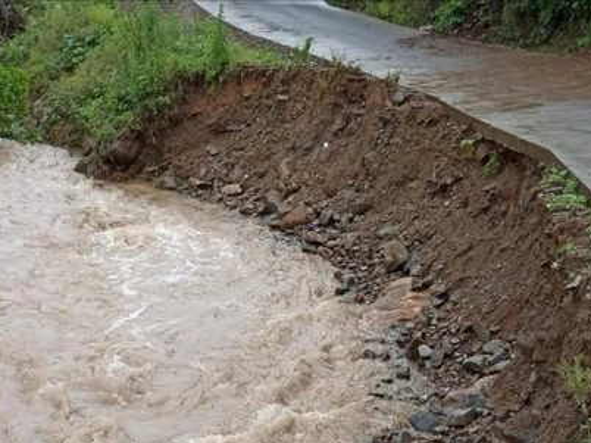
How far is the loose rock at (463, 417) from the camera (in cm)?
607.4
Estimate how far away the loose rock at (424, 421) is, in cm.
621.5
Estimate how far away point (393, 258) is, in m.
8.992
